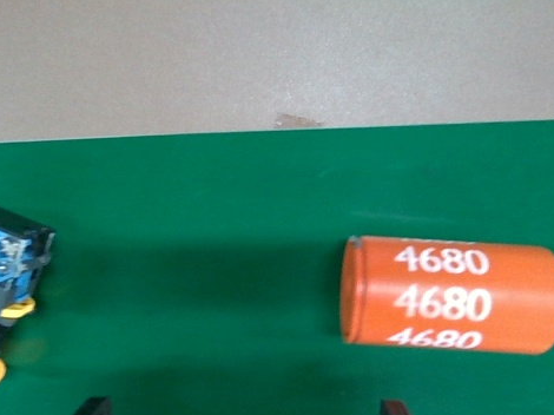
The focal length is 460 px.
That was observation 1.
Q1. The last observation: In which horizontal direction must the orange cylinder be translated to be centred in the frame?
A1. left

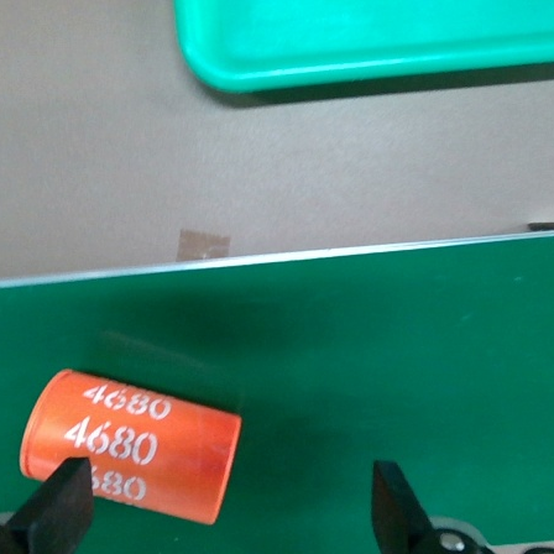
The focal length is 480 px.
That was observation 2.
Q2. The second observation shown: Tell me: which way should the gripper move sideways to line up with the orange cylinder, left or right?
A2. left

